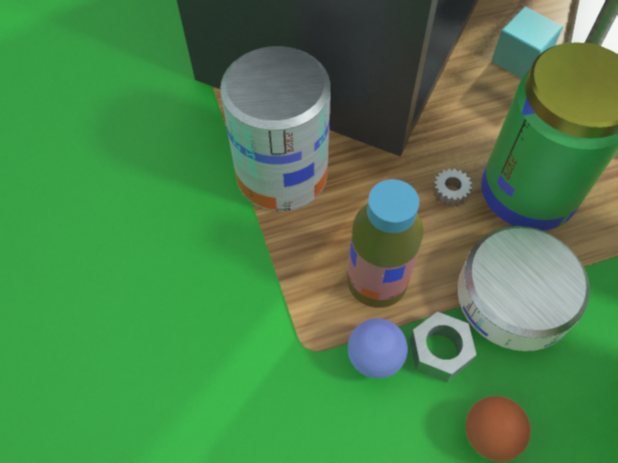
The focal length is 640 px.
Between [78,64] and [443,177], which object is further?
[78,64]

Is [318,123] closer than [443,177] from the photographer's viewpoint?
Yes

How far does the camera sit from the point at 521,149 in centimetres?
42.9

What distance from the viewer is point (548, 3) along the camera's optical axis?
2.038 feet

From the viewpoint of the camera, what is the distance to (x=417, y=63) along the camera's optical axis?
0.439 meters

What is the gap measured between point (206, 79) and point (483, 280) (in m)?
0.298

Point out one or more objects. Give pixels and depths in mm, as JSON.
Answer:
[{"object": "cube", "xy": [524, 40], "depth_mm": 544}, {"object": "bottle", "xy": [384, 244], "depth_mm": 392}]

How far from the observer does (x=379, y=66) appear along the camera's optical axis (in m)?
0.457

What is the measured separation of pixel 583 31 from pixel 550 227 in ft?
0.700

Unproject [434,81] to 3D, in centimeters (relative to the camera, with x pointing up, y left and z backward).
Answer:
(12.9, -10.8, -55.1)

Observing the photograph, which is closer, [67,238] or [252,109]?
[252,109]

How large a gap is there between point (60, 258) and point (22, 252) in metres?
0.031

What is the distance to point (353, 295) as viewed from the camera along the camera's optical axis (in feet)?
1.539

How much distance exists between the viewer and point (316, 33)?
0.459 metres

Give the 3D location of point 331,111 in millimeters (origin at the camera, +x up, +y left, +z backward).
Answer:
(98, -19, -524)

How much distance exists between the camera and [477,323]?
1.457ft

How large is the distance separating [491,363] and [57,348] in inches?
12.05

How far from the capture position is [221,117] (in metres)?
0.556
